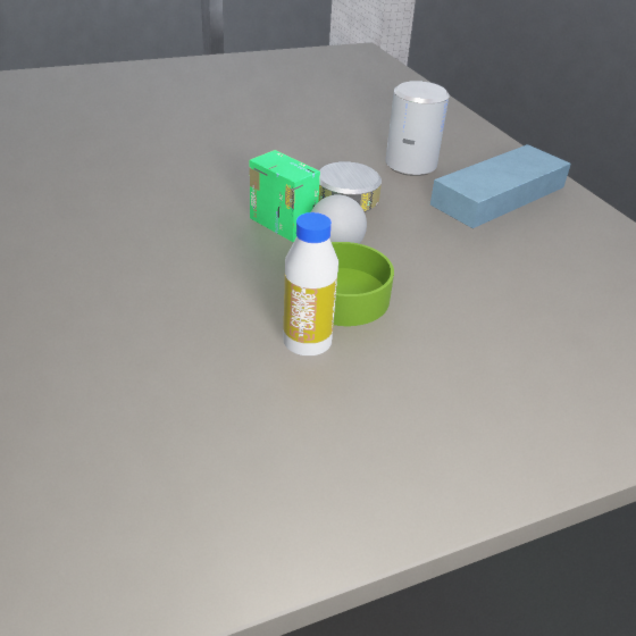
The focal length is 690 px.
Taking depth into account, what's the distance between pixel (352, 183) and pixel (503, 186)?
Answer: 8 inches.
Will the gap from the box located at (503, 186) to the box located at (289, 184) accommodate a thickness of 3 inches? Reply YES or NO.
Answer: YES.
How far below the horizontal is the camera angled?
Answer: 38°.
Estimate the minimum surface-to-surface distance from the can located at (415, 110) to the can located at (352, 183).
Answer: 3 inches.
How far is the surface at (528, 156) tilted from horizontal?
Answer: 0°.
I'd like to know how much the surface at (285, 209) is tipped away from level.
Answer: 90°.
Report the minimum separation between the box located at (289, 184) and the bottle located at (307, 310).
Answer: 6 inches.
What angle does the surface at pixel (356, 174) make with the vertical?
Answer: 90°.
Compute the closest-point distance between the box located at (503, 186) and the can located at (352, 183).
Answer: 3 inches.
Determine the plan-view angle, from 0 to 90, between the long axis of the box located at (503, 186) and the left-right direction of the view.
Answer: 39°.
